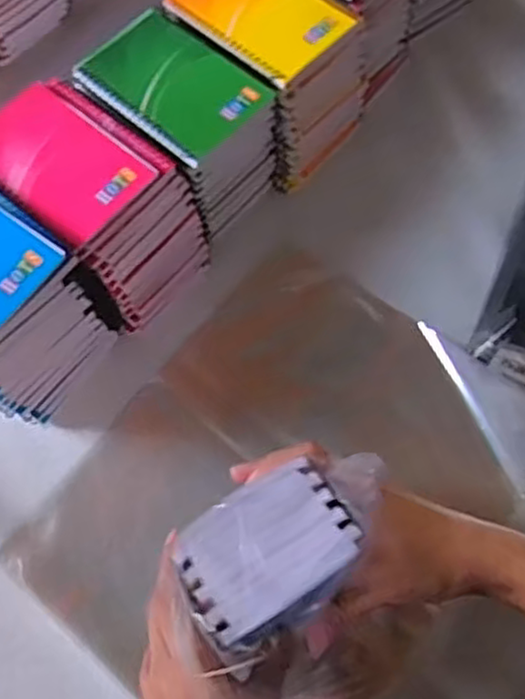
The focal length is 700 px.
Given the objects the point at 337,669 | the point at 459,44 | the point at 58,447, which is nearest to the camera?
the point at 337,669

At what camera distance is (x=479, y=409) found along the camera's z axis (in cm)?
51.9

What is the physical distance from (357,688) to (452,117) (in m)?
0.467

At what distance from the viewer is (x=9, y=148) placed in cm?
47.2

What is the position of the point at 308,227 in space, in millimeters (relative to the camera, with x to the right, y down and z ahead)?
(39, -104, 594)

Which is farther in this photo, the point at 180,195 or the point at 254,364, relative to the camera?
the point at 254,364

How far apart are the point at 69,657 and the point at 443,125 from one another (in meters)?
0.518

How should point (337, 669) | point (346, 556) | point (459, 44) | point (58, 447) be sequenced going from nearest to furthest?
point (346, 556)
point (337, 669)
point (58, 447)
point (459, 44)

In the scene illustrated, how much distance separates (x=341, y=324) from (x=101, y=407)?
0.639 feet

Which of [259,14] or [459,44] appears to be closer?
[259,14]

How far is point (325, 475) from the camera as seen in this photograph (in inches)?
15.31

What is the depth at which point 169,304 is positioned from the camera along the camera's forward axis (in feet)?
1.859

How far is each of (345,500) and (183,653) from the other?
0.374 ft

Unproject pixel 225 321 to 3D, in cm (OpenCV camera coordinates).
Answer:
(-3.0, -2.2, 56.1)

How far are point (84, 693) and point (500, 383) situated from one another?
1.144ft

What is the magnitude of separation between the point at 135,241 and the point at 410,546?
10.33 inches

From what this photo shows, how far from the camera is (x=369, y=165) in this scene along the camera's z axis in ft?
1.982

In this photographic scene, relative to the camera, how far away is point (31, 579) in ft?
1.595

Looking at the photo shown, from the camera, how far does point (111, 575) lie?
1.598 feet

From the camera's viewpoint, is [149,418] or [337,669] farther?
[149,418]

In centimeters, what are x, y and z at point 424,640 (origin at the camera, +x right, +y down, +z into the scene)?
(10.2, 18.4, 47.2)

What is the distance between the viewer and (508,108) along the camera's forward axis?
646 mm

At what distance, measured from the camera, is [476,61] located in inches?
26.30
